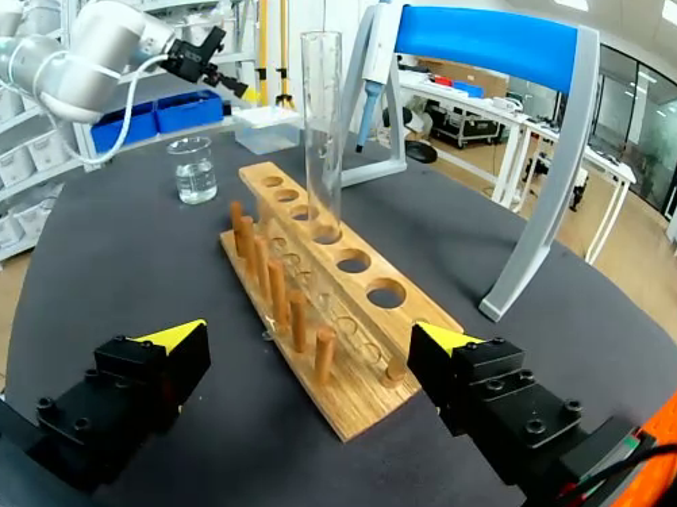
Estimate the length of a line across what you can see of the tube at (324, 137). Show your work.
Actual size ~ 2.1 cm
Endpoints: (305, 138), (345, 137)
Size in pixels = sqrt((345 - 305)**2 + (138 - 137)**2) = 40 px
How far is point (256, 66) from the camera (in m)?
1.581
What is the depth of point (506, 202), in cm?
156.5
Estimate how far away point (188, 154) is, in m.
0.342
